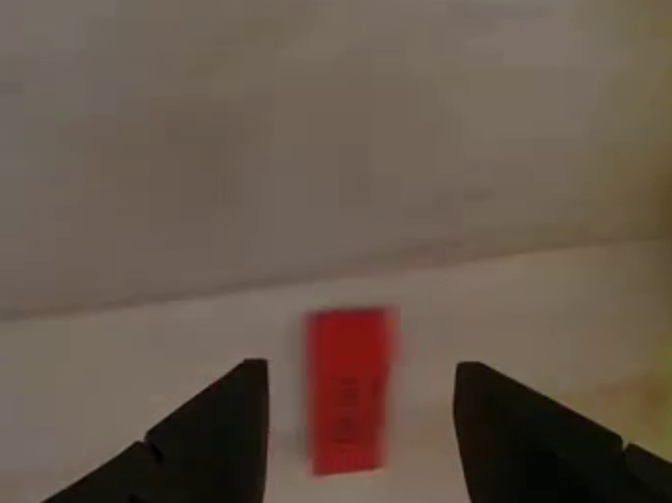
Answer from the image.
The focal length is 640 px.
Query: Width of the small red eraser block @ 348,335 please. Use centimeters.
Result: 1.9 centimeters
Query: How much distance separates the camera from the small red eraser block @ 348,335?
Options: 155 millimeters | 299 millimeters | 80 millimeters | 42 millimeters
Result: 155 millimeters
